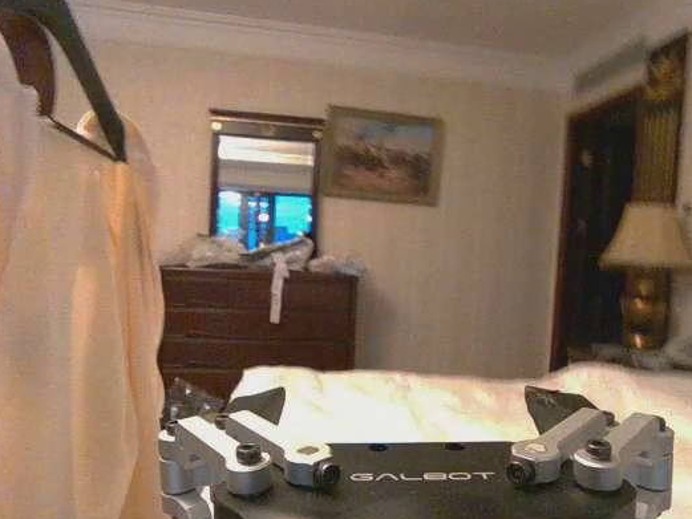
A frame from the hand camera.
(1) How much farther from the viewer is the point at [554, 84] than the point at [666, 158]? No need to be exact.
Solution: The point at [554, 84] is 111 centimetres farther back.
(2) Estimate the real-world distance between the point at [183, 243] and the point at [331, 332]. No need to be exact.
Solution: 103 centimetres or so.
(3) Am I right that the point at [671, 236] is closer to the camera than the point at [183, 243], or not? True or false?
Solution: True
(4) how far away is the point at [331, 332] from the camera in this shot
No need to be exact.
Solution: Estimated at 318 centimetres.
(5) Estimate the distance between the camera and the point at [245, 109]. No need to be exact.
Solution: 359 centimetres or so.
(6) Quick one: depth of the point at [363, 331]? No need to be exact.
Solution: I'd estimate 373 centimetres.
(7) The point at [554, 84] is how far from the point at [363, 331]? No need to be exact.
Solution: 234 centimetres or so.
